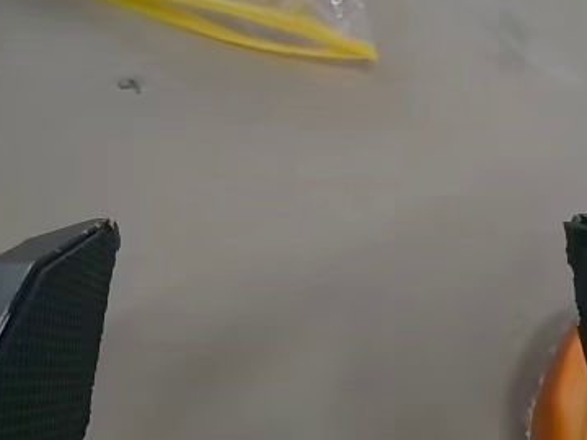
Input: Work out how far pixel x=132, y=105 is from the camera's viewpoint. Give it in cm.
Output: 25.1 centimetres.
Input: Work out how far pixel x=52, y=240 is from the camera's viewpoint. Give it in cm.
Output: 8.7 centimetres.
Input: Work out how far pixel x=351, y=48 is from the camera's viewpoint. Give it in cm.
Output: 29.7 centimetres.
